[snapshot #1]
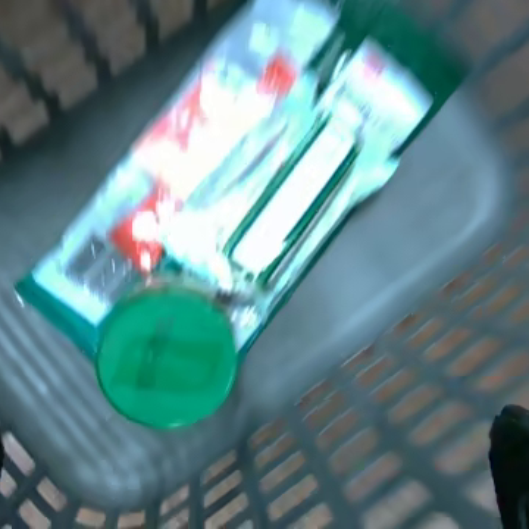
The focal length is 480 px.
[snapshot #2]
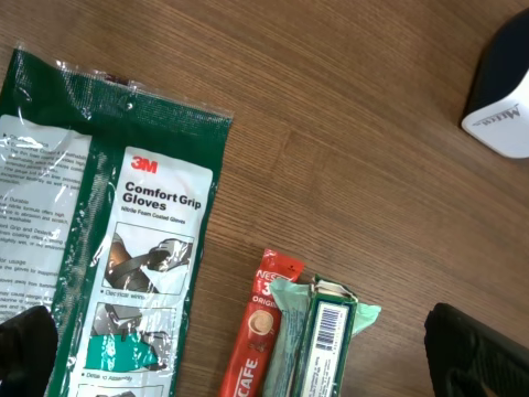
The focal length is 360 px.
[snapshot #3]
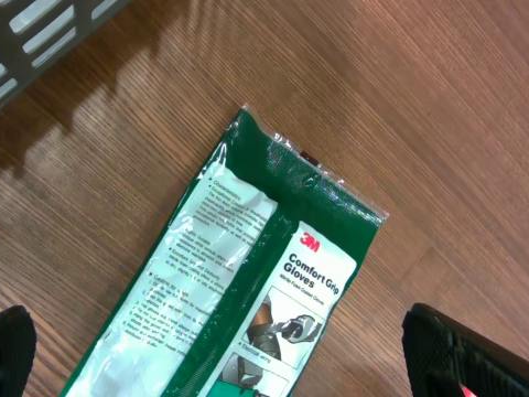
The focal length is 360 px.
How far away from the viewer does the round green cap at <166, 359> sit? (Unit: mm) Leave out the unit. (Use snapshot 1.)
217
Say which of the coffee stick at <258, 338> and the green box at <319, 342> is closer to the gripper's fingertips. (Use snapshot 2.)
green box
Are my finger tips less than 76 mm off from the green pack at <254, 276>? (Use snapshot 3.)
no
